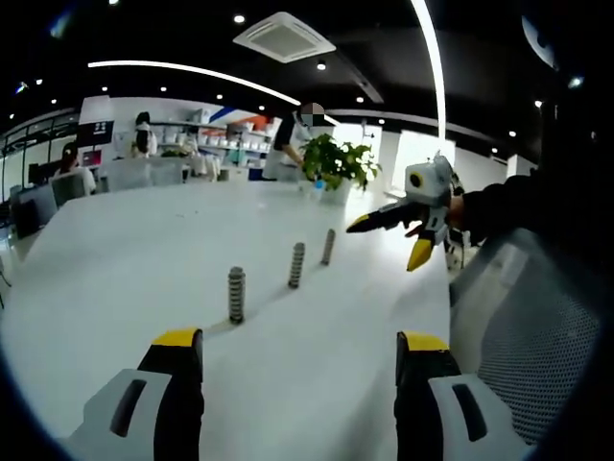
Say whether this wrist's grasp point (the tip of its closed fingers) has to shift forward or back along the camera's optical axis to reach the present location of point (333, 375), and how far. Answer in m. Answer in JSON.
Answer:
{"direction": "forward", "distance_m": 0.025}

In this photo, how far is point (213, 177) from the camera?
2625mm

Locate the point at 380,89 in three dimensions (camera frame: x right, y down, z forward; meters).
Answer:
(1.548, -2.999, 3.109)

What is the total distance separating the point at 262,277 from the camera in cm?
26.9

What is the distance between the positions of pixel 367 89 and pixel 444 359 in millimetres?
4601

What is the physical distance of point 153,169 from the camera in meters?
0.844

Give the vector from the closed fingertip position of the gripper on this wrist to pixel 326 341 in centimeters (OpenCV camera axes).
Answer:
(1.8, 4.1, 6.3)

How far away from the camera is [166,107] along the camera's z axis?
3.049m

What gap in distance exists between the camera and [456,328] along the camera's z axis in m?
0.203

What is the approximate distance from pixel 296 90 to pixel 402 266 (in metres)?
4.941

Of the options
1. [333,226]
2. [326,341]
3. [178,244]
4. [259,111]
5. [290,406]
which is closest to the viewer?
[290,406]

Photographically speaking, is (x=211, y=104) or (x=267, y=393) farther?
(x=211, y=104)

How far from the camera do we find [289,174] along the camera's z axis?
64.39 inches

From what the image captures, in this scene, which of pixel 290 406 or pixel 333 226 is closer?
pixel 290 406

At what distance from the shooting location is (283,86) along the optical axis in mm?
3686

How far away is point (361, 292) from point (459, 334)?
0.519 ft

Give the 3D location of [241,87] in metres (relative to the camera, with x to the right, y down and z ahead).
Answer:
(-1.515, -3.620, 3.769)

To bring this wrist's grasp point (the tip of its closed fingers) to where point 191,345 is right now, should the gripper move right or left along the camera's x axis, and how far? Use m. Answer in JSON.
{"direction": "left", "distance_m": 0.057}

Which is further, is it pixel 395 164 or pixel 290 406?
pixel 395 164

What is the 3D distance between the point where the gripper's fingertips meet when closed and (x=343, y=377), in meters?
0.069

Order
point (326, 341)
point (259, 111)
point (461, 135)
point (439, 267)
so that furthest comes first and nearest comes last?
point (259, 111)
point (461, 135)
point (439, 267)
point (326, 341)

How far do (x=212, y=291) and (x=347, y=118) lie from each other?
19.648 ft

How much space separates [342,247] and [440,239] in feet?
0.705

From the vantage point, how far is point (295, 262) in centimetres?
24.4

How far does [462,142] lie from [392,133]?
6.046 feet

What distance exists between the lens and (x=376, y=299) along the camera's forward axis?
10.10 inches

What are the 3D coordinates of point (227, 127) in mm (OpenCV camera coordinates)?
(-1671, -2426, 3775)
